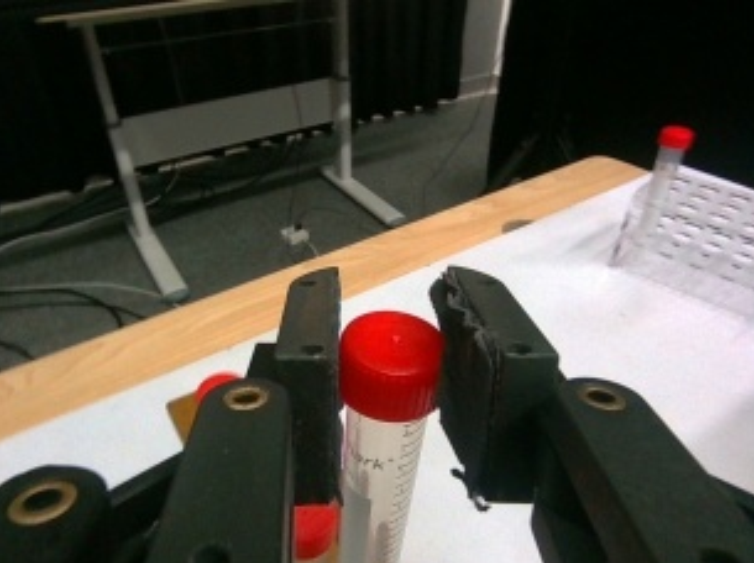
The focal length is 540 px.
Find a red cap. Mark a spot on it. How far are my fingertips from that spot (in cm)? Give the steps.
Where the fingertips would meet: pixel (387, 333), depth ≈ 11.4 cm
Red cap: pixel (389, 341), depth ≈ 9.6 cm
Ahead = object depth - fingertip depth = 9.6 - 11.4 = -1.8 cm
Right of the fingertips ≈ -0.1 cm
Down from the fingertips ≈ 0.0 cm
Total distance = sqrt(ahead^2 + right^2 + down^2) = sqrt((-1.8)^2 + (-0.1)^2 + 0.0^2) = 1.8 cm
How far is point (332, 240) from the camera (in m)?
1.713
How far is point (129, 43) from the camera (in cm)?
167.8
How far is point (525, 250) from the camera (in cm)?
52.0
